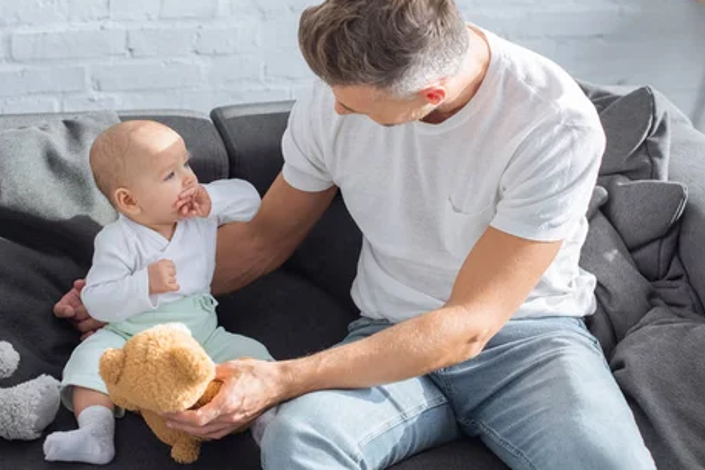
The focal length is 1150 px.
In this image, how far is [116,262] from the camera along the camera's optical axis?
1.90 m

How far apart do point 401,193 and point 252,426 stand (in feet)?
1.46

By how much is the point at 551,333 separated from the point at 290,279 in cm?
63

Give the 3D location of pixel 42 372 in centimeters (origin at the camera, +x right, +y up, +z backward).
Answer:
(-52, -23, -193)

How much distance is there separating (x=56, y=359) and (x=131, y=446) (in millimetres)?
265

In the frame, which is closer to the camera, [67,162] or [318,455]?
[318,455]

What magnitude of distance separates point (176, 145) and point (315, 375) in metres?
0.48

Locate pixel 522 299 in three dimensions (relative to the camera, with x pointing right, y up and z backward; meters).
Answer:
(0.25, -0.10, -1.73)

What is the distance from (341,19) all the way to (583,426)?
675mm

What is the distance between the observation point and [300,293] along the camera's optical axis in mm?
2245

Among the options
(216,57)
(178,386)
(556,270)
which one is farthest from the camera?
(216,57)

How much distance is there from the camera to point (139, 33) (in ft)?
9.30

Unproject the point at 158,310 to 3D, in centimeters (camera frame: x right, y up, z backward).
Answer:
(-33, -13, -192)

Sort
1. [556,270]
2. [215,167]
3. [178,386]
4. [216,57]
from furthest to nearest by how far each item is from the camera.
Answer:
[216,57] → [215,167] → [556,270] → [178,386]

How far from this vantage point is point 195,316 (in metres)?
1.95

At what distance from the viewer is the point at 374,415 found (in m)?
1.73

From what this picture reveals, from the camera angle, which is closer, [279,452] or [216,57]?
[279,452]

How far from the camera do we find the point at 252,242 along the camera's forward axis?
2082 mm

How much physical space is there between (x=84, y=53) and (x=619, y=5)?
1.46 metres

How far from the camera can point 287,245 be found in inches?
83.4

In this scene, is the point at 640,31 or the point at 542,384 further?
the point at 640,31

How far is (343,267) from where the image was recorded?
7.31 feet

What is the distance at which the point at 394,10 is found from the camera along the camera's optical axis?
1581 mm
